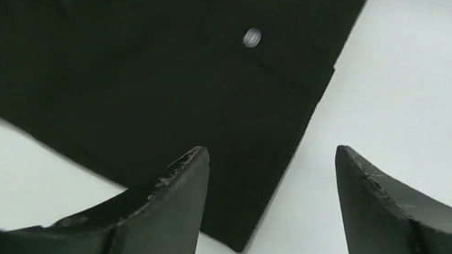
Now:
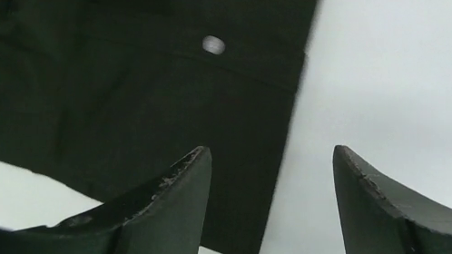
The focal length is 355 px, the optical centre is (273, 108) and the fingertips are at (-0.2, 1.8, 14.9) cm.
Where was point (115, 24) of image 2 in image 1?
out of view
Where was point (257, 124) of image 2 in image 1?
[276, 120]
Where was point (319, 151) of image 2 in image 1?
[327, 156]
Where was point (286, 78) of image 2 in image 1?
[313, 84]
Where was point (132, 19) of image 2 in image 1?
out of view
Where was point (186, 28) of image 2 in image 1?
[224, 16]
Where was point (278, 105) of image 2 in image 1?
[300, 107]
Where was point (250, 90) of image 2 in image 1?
[277, 87]
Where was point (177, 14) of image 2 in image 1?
[217, 0]
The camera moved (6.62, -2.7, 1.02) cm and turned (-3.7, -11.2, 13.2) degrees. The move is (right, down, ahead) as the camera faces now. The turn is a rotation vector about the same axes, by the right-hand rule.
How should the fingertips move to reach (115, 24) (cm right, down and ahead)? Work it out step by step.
Same point in image 1: out of view, so can't triangulate
Estimated depth ≈ 30.7 cm
Right of the camera = (x - centre x) × depth / focal length = (115 - 273) × 30.7 / 355 = -13.7 cm
Down from the camera = (y - centre y) × depth / focal length = (24 - 108) × 30.7 / 355 = -7.3 cm
Offset = (right, down, depth) - fingertips = (-13.7, -7.3, 30.7) - (-0.2, 1.8, 14.9) = (-13.5, -9.1, 15.8) cm
Would closing now pinch that exact spot? no
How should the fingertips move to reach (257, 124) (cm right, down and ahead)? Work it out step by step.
Same point in image 1: (276, 120)
Lens distortion: small
Corrected for the turn = (276, 120) rotated by (3.7, 11.2, -13.2) degrees = (346, 88)
Shift in x = 346 - 257 = 89 px
Pixels from centre = 346 - 273 = 73 px
Depth = (focal length × move right - pixels from centre × move ahead) / shift = (355 × 6.62 - 73 × 1.02) / 89 = (2350.1 - 74.46) / 89 = 2275.64 / 89 = 25.6 cm
Right of the camera = (x - centre x) × depth / focal length = (257 - 273) × 25.6 / 355 = -1.2 cm
Down from the camera = (y - centre y) × depth / focal length = (124 - 108) × 25.6 / 355 = 1.2 cm
Offset = (right, down, depth) - fingertips = (-1.2, 1.2, 25.6) - (-0.2, 1.8, 14.9) = (-1.0, -0.6, 10.7) cm
Would closing now pinch that exact spot? no
